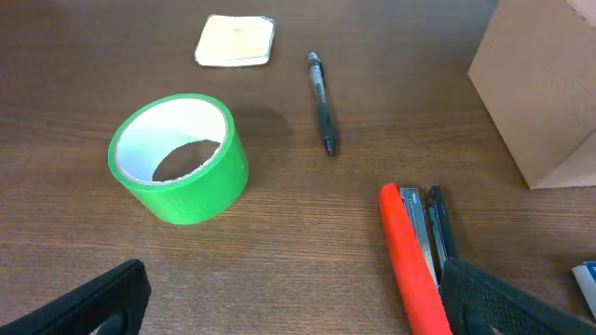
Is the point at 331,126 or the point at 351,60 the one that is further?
the point at 351,60

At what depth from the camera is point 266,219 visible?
0.736ft

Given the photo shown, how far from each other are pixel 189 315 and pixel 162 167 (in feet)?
0.414

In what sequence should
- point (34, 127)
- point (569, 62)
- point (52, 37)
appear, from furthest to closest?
point (52, 37), point (34, 127), point (569, 62)

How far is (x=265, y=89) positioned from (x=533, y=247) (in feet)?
0.835

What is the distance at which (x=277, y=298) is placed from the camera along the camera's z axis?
192 mm

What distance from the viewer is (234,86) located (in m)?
0.315

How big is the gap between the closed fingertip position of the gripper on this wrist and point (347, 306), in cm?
10.9

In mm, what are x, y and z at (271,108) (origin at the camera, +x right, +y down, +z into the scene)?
(-26, -58, 291)

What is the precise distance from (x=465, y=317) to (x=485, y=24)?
0.371 metres

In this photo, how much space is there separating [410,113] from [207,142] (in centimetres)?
18.5

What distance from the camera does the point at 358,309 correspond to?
185 mm

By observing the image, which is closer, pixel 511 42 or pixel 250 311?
pixel 250 311

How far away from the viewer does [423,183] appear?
23.1 centimetres

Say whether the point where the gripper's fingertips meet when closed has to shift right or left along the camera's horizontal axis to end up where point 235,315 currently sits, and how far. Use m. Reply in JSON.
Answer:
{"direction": "left", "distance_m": 0.039}

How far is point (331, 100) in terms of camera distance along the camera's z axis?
11.48 inches

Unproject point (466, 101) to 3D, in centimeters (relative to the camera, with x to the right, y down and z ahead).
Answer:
(15.4, -6.1, 27.7)

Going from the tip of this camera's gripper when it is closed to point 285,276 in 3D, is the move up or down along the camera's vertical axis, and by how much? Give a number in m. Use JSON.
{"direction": "down", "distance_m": 0.038}

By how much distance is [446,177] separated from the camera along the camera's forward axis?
0.763ft

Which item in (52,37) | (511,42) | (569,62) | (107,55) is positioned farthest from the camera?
(52,37)

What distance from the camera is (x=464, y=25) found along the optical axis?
0.344m

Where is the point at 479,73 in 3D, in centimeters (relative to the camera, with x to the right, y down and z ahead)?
(16.7, -8.8, 27.7)

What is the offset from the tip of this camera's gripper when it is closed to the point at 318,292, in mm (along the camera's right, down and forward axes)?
(13, 46, 97)

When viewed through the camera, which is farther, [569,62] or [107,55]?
[107,55]

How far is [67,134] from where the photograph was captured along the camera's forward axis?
11.51 inches

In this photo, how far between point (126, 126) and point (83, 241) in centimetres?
9.3

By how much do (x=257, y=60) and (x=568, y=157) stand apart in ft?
0.914
